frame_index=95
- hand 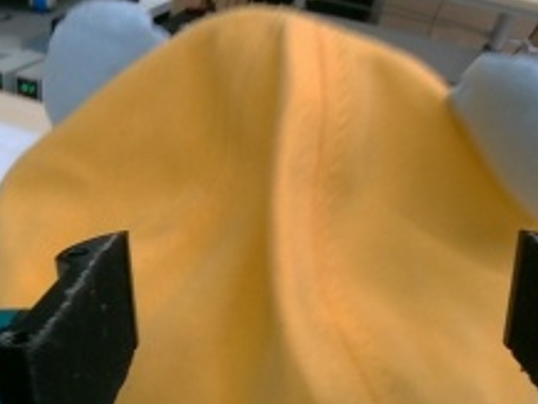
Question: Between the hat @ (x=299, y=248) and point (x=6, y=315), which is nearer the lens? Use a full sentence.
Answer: Comparing how far point (x=6, y=315) and the hat @ (x=299, y=248) are from the camera, the nearer is point (x=6, y=315).

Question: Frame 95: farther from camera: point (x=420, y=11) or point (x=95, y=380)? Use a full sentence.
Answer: Between point (x=95, y=380) and point (x=420, y=11), the one that lies farther from the camera is point (x=420, y=11).

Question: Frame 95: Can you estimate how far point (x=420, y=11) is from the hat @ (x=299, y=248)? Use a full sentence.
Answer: The segment joining the hat @ (x=299, y=248) and point (x=420, y=11) has a length of 225 centimetres.

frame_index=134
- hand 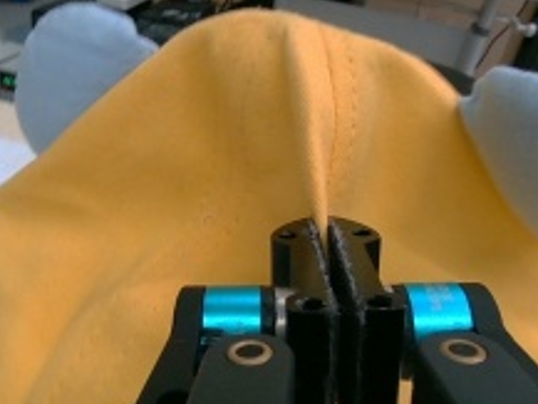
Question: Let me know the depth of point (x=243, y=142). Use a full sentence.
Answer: The photo places point (x=243, y=142) at a depth of 13 centimetres.

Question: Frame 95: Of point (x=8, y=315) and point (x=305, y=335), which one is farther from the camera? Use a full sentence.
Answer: Of the pair point (x=305, y=335) and point (x=8, y=315), the one farther out is point (x=305, y=335).

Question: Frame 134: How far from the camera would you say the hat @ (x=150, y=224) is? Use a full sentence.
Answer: Relative to the camera, the hat @ (x=150, y=224) sits at a depth of 14 centimetres.

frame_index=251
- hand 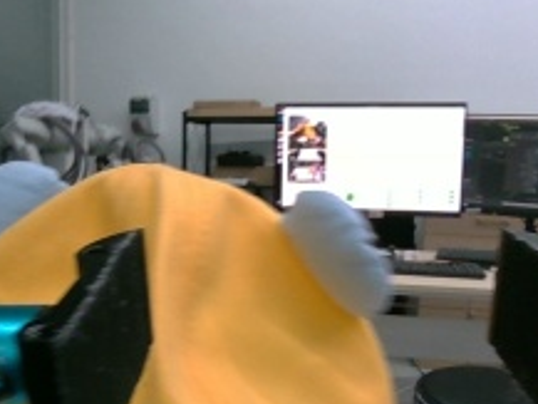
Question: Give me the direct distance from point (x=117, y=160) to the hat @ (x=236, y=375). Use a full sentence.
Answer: The real-world distance between point (x=117, y=160) and the hat @ (x=236, y=375) is approximately 335 centimetres.

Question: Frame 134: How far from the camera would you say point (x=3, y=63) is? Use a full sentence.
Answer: Seen from the camera, point (x=3, y=63) lies at a depth of 168 centimetres.

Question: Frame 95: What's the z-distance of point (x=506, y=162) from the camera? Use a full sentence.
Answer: Relative to the camera, point (x=506, y=162) sits at a depth of 12 centimetres.

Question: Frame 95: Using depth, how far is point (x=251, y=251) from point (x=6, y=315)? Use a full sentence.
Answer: The distance from point (x=251, y=251) to point (x=6, y=315) is 6 centimetres.

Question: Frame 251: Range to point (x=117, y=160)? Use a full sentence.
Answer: The z-distance from the camera to point (x=117, y=160) is 335 centimetres.

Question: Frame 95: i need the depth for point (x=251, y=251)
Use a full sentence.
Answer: Seen from the camera, point (x=251, y=251) lies at a depth of 12 centimetres.

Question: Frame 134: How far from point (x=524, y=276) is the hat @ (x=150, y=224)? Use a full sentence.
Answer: The hat @ (x=150, y=224) and point (x=524, y=276) are 9 centimetres apart.

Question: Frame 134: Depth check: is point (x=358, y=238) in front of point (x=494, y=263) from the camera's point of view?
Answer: Yes.

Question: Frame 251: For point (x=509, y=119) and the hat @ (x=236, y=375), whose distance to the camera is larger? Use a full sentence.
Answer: Ranking point (x=509, y=119) and the hat @ (x=236, y=375) by depth, the farther comes out as point (x=509, y=119).

